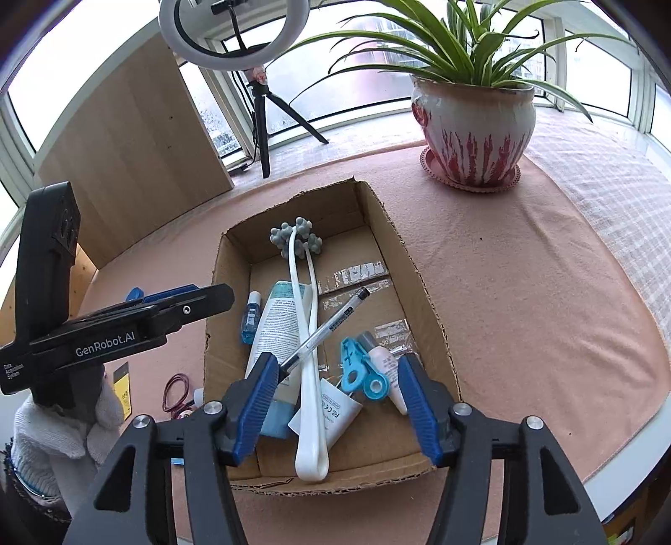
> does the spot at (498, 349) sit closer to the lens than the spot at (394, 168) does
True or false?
True
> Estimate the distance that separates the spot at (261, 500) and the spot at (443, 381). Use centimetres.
18.6
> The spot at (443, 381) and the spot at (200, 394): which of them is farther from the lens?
spot at (200, 394)
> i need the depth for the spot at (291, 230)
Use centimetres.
26.1
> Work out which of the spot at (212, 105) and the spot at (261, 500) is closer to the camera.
spot at (261, 500)
